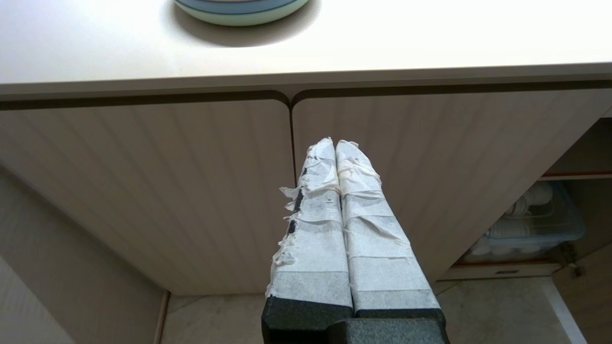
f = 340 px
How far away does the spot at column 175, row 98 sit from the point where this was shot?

39.9 cm

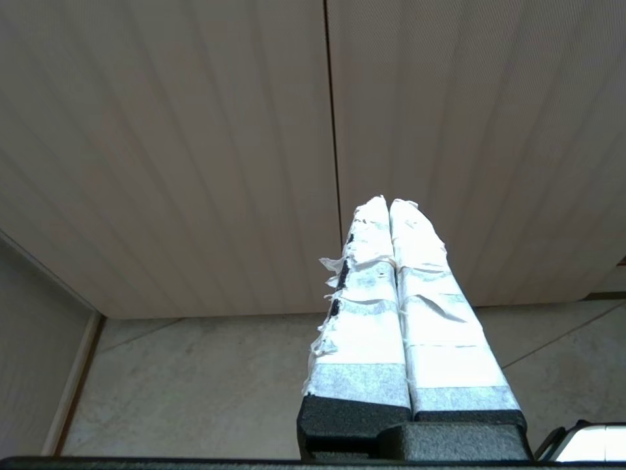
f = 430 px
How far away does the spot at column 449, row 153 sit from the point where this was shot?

42.6 cm

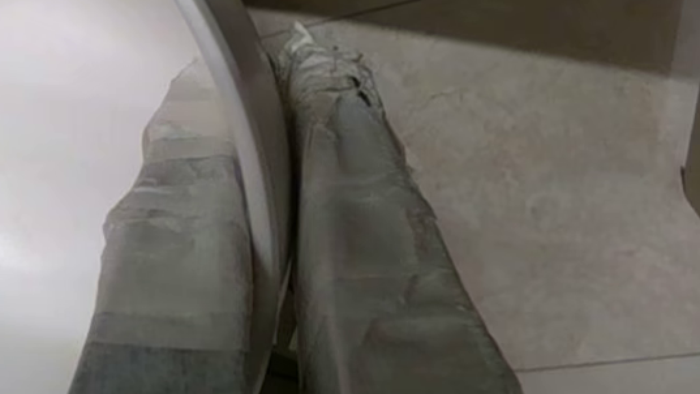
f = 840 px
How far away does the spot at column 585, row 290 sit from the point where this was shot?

73.8 cm

